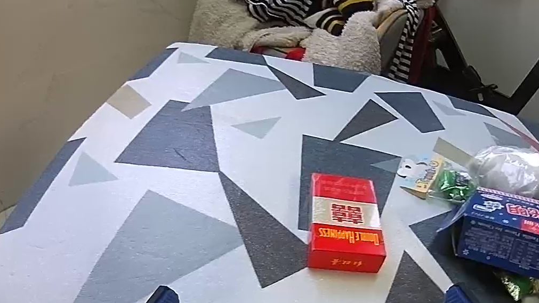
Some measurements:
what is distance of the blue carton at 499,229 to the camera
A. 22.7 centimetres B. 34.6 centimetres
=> A
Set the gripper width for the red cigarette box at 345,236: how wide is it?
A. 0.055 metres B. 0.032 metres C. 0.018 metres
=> A
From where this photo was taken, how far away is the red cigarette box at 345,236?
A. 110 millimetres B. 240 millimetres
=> B
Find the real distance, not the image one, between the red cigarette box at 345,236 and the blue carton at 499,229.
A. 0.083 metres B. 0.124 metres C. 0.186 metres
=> B
